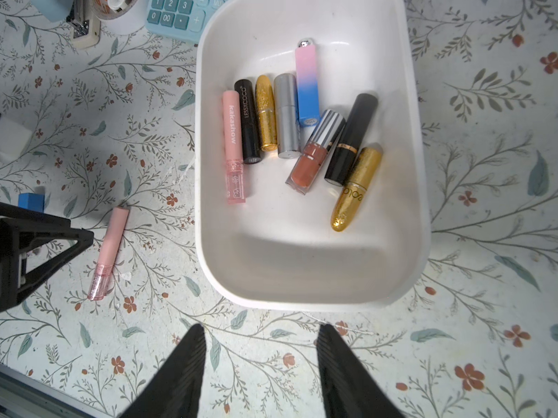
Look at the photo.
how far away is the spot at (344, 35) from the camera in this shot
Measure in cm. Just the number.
23.0
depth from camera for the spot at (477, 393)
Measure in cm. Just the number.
20.1
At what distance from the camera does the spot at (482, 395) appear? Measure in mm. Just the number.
201
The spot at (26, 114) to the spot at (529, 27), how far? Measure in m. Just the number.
0.615
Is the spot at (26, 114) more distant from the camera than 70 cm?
no
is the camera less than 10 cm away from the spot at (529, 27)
no
